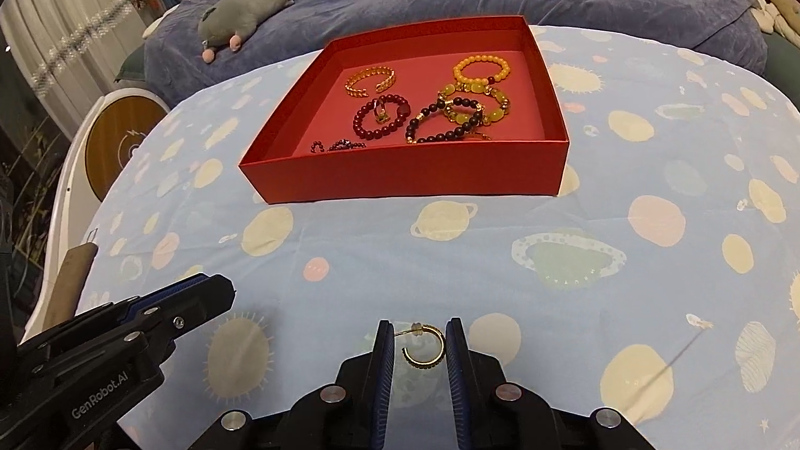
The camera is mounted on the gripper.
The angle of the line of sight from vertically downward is 39 deg.
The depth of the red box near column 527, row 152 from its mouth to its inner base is 47 mm.
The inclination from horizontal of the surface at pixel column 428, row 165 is 90 deg.
